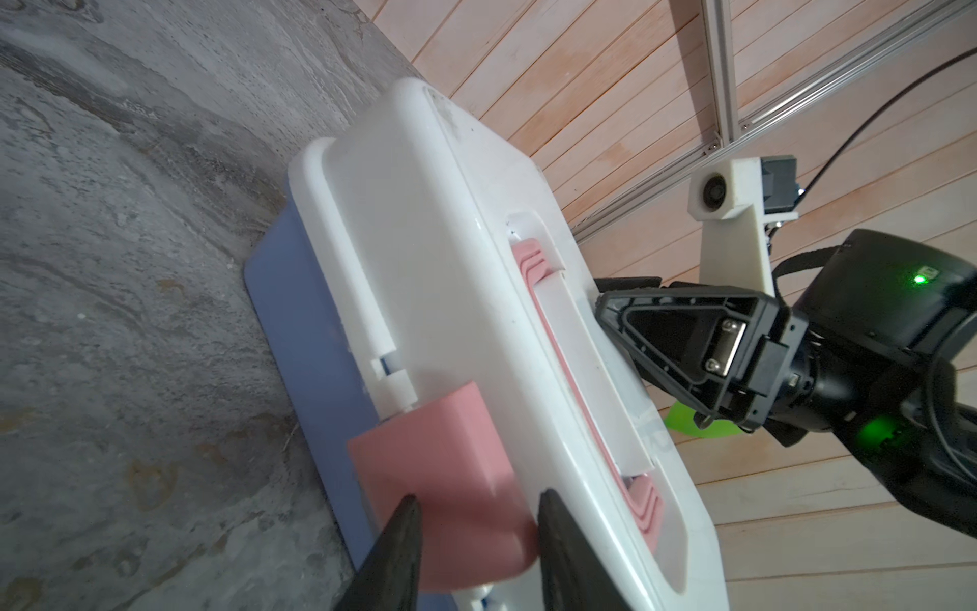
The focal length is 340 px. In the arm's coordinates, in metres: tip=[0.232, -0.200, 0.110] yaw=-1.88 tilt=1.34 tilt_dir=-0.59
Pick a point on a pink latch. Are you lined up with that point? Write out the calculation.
Pink latch: at (444, 476)
Where the gripper would land, going straight down: (476, 513)
Offset right in the picture ≈ -0.010 m
Offset up in the picture ≈ 0.007 m
Picture right, in the arm's axes = (cos(yaw), sin(yaw)) = (cos(-1.88), sin(-1.88)) = (-0.304, -0.953)
Picture up, in the arm's axes = (-sin(yaw), cos(yaw)) = (0.953, -0.304)
Move = offset right * picture right + offset up * picture up = -0.010 * (-0.304, -0.953) + 0.007 * (0.953, -0.304) = (0.010, 0.007) m
Target = tip + move = (0.232, -0.200) + (0.010, 0.007) = (0.242, -0.193) m
Distance to move = sqrt(0.010^2 + 0.007^2) = 0.012 m
Lined up (within 0.02 m)? 0.012 < 0.02, so yes
